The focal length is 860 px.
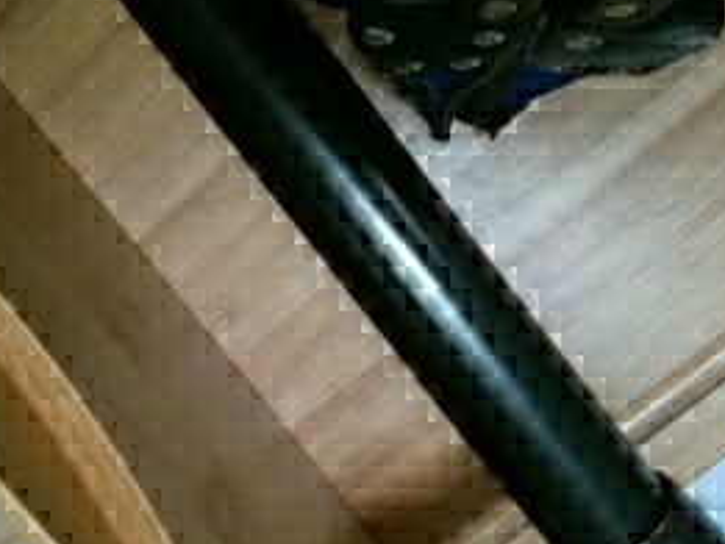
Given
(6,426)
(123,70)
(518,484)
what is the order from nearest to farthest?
(6,426), (518,484), (123,70)

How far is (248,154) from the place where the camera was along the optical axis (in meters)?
0.133

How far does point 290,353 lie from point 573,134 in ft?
0.261

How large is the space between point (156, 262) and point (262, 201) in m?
0.028

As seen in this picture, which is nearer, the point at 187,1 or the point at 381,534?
the point at 187,1

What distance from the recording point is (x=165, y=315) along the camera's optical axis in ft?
0.589

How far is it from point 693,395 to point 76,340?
0.140 m

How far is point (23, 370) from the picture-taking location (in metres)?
0.118

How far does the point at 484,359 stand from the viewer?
135 millimetres

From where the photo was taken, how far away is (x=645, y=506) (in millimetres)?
141

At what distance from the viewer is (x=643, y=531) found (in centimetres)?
14.0

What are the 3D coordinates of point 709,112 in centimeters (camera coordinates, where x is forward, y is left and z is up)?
(19.0, -7.4, 3.4)

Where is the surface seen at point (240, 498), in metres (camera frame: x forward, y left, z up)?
(0.151, 0.022, -0.040)

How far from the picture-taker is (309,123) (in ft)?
0.419

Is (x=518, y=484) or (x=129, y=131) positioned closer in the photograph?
(x=518, y=484)

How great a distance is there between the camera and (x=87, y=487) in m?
0.120

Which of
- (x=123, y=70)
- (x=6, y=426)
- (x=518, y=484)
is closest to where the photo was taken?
(x=6, y=426)

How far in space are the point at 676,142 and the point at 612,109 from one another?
1.6cm

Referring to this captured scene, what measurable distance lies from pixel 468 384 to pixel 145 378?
5.6 cm

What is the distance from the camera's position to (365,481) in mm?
205

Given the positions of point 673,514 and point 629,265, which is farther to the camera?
point 629,265

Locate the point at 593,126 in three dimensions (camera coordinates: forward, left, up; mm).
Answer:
(190, -50, 32)
